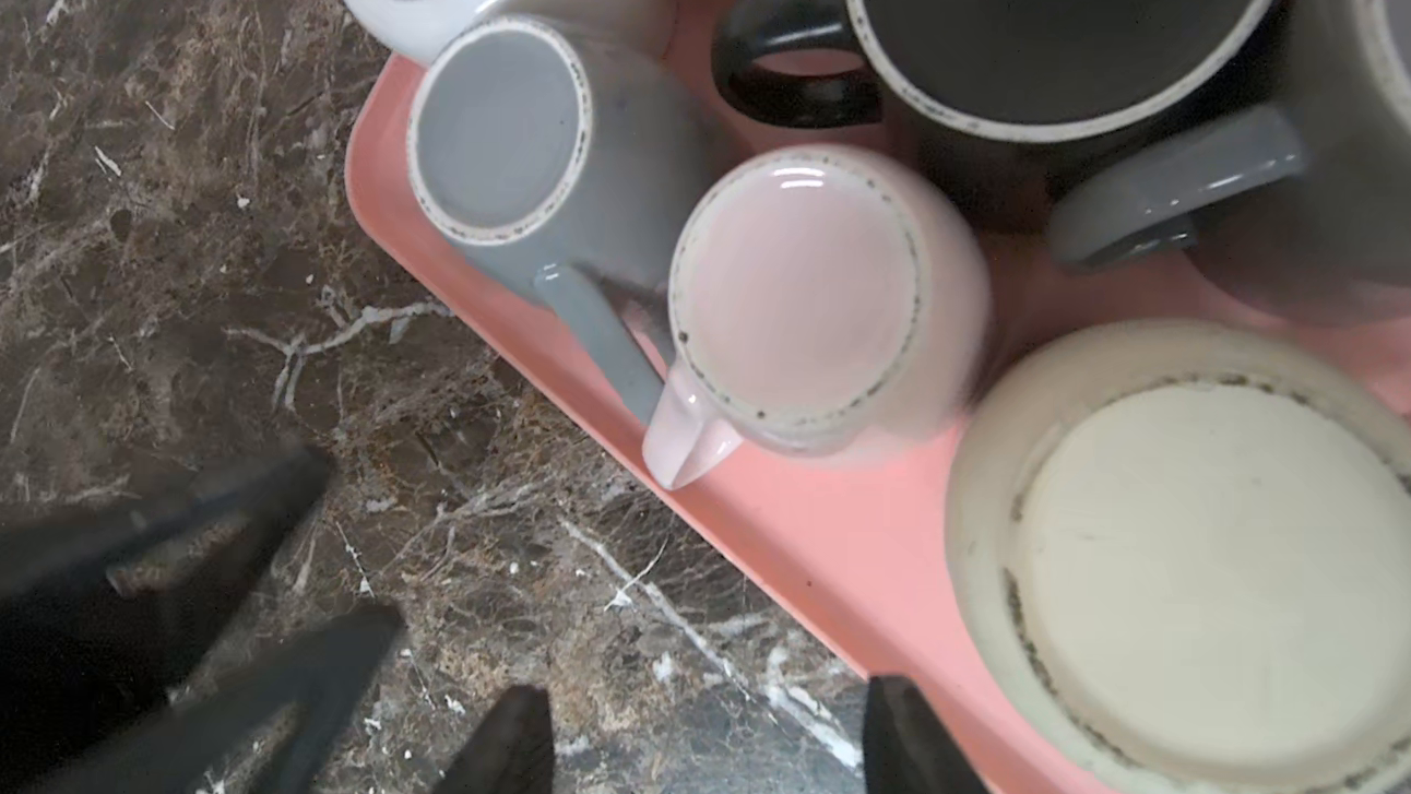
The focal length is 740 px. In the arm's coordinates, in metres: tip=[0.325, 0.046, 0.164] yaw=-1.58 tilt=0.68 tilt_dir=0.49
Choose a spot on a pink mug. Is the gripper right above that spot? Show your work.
Pink mug: at (795, 287)
Spot straight below the gripper: (871, 522)
Error right in the picture ≈ 0.001 m
Error up in the picture ≈ 0.059 m
Picture right, in the arm's axes = (cos(yaw), sin(yaw)) = (cos(-1.58), sin(-1.58)) = (-0.009, -1.000)
Picture up, in the arm's axes = (-sin(yaw), cos(yaw)) = (1.000, -0.009)
Move = error right * picture right + error up * picture up = 0.001 * (-0.009, -1.000) + 0.059 * (1.000, -0.009) = (0.059, -0.002) m
New position = tip + move = (0.325, 0.046) + (0.059, -0.002) = (0.384, 0.044) m
Length of the move = sqrt(0.059^2 + (-0.002)^2) = 0.059 m
Lined up (within 0.02 m)? 0.059 >= 0.02, so no
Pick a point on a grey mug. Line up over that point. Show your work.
Grey mug: at (500, 140)
Spot straight below the gripper: (871, 522)
Error right in the picture ≈ -0.071 m
Error up in the picture ≈ 0.096 m
Picture right, in the arm's axes = (cos(yaw), sin(yaw)) = (cos(-1.58), sin(-1.58)) = (-0.009, -1.000)
Picture up, in the arm's axes = (-sin(yaw), cos(yaw)) = (1.000, -0.009)
Move = error right * picture right + error up * picture up = -0.071 * (-0.009, -1.000) + 0.096 * (1.000, -0.009) = (0.097, 0.070) m
New position = tip + move = (0.325, 0.046) + (0.097, 0.070) = (0.422, 0.116) m
Length of the move = sqrt(0.097^2 + 0.070^2) = 0.120 m
Lined up to begin with (within 0.02 m)? 0.120 >= 0.02, so no
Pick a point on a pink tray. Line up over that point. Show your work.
Pink tray: at (795, 560)
Spot straight below the gripper: (871, 522)
Error right in the picture ≈ -0.025 m
Error up in the picture ≈ -0.012 m
Picture right, in the arm's axes = (cos(yaw), sin(yaw)) = (cos(-1.58), sin(-1.58)) = (-0.009, -1.000)
Picture up, in the arm's axes = (-sin(yaw), cos(yaw)) = (1.000, -0.009)
Move = error right * picture right + error up * picture up = -0.025 * (-0.009, -1.000) + (-0.012) * (1.000, -0.009) = (-0.012, 0.025) m
New position = tip + move = (0.325, 0.046) + (-0.012, 0.025) = (0.313, 0.071) m
Length of the move = sqrt((-0.012)^2 + 0.025^2) = 0.028 m
Lined up to begin with (within 0.02 m)? 0.028 >= 0.02, so no
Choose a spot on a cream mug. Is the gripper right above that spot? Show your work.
Cream mug: at (1216, 560)
Spot straight below the gripper: (871, 522)
Error right in the picture ≈ 0.071 m
Error up in the picture ≈ 0.013 m (measured parallel to the ground, though from here the point appears below the landing spot)
Picture right, in the arm's axes = (cos(yaw), sin(yaw)) = (cos(-1.58), sin(-1.58)) = (-0.009, -1.000)
Picture up, in the arm's axes = (-sin(yaw), cos(yaw)) = (1.000, -0.009)
Move = error right * picture right + error up * picture up = 0.071 * (-0.009, -1.000) + 0.013 * (1.000, -0.009) = (0.012, -0.071) m
New position = tip + move = (0.325, 0.046) + (0.012, -0.071) = (0.337, -0.025) m
Length of the move = sqrt(0.012^2 + (-0.071)^2) = 0.072 m
Lined up (within 0.02 m)? 0.072 >= 0.02, so no
